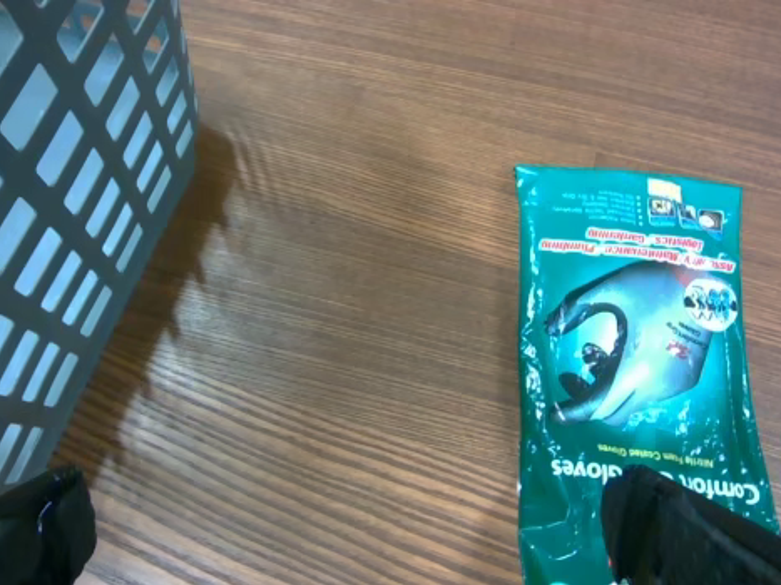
Projected onto the approach axis, the distance from the fingertips to the packet at pixel x=631, y=335 comes to 195mm.
Seen from the wrist camera, the packet at pixel x=631, y=335 is offset from the fingertips by 156mm right.
